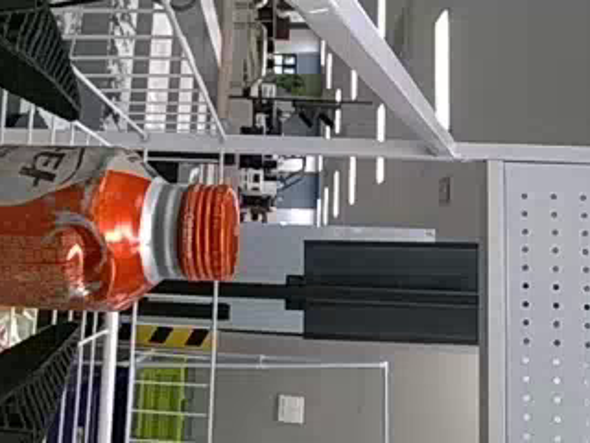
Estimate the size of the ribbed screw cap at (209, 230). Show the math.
Physical size: about 3.5 cm
Opposite edges: (209, 185), (209, 279)
Size in pixels = 279 - 185 = 94 px
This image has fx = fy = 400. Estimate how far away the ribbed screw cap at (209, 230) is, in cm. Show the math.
Depth = focal length * physical size / size in pixels = 400 * 3.5 / 94 = 14.9 cm
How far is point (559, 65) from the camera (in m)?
2.37
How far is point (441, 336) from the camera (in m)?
1.28
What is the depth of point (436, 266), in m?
1.29
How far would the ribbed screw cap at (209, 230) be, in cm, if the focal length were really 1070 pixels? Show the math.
Depth = focal length * physical size / size in pixels = 1070 * 3.5 / 94 = 39.8 cm
